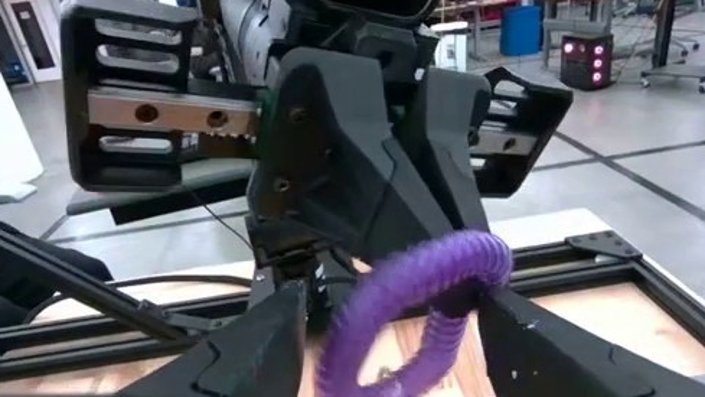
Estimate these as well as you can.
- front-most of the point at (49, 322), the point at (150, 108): The point at (150, 108)
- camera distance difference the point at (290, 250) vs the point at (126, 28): 34.8 centimetres
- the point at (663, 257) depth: 198.8 centimetres
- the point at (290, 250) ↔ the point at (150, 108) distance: 34.7 centimetres
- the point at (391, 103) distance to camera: 17.3 centimetres
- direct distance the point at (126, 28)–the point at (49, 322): 54.7 centimetres
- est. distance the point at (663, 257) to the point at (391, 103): 226.2 centimetres
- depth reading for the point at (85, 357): 48.9 centimetres
